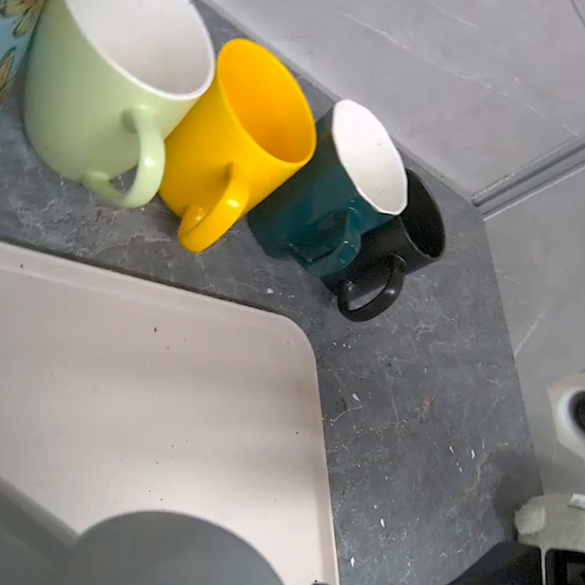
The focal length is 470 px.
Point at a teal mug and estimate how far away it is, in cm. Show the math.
Pixel: (341, 196)
Edges: (291, 257), (386, 131)
Span in the image = √((386 - 291)² + (257 - 131)²) = 158 px
Actual span ≈ 11.8 cm
Distance from the camera = focal length × actual span / span in the image = 470 × 11.8 / 158 = 35.1 cm
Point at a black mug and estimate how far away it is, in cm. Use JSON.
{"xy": [407, 243], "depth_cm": 38.5}
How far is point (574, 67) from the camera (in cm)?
59.6
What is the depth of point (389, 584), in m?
0.40
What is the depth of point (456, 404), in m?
0.56
